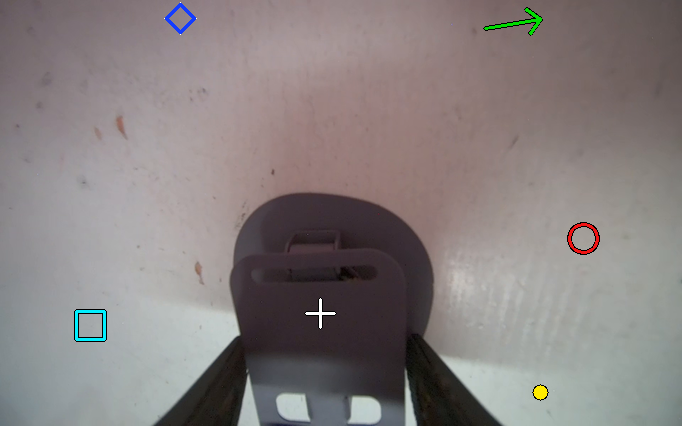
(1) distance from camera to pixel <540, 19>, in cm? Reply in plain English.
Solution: The range from the camera to pixel <540, 19> is 6.5 cm.
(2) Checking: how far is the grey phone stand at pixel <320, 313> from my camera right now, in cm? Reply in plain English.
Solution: The grey phone stand at pixel <320, 313> appears at a camera distance of 8.1 cm.
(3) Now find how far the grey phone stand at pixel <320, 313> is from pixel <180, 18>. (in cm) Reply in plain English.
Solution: Between pixel <180, 18> and the grey phone stand at pixel <320, 313>, the distance is 10.6 cm.
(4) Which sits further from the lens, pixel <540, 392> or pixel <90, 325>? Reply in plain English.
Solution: Measured from the camera, the farther of pixel <90, 325> and pixel <540, 392> is pixel <90, 325>.
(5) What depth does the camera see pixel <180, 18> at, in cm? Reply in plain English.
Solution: Along the camera's viewing axis, pixel <180, 18> is 8.2 cm out.
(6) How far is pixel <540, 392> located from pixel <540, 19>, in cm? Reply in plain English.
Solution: Between pixel <540, 392> and pixel <540, 19>, the distance is 12.6 cm.
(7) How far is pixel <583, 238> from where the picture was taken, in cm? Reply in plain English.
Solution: The depth of pixel <583, 238> is 7.9 cm.
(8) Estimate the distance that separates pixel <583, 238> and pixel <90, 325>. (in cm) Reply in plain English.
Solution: The direct distance between pixel <583, 238> and pixel <90, 325> works out to 23.4 cm.
